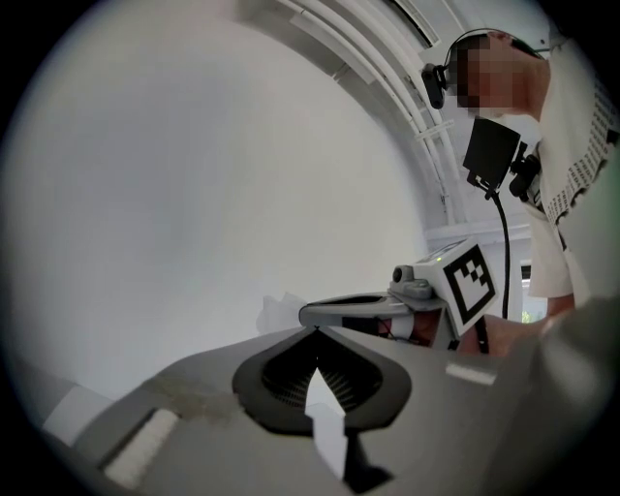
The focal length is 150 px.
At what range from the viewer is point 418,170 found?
5.268ft

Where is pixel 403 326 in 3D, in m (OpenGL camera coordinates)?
(0.083, -0.071, -0.112)

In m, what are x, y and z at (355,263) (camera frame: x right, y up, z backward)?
(0.175, -0.061, -0.583)

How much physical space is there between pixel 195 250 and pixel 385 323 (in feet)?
1.200

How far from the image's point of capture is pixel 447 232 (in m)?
1.194

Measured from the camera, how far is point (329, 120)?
586 mm

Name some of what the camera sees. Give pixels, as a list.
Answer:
- white tissue [277,315]

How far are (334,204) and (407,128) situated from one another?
182.0 cm

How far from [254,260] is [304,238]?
166mm

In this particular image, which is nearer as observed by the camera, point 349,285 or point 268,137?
point 268,137

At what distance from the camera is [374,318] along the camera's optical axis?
11.4 centimetres

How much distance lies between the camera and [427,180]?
164.7 centimetres

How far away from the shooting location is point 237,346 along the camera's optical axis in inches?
2.63

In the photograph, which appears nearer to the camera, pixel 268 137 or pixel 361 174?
pixel 268 137

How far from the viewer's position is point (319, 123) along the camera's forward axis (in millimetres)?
539

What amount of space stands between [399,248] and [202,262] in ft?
3.335

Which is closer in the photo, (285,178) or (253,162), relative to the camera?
(253,162)

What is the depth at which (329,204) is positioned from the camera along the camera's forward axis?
523 mm
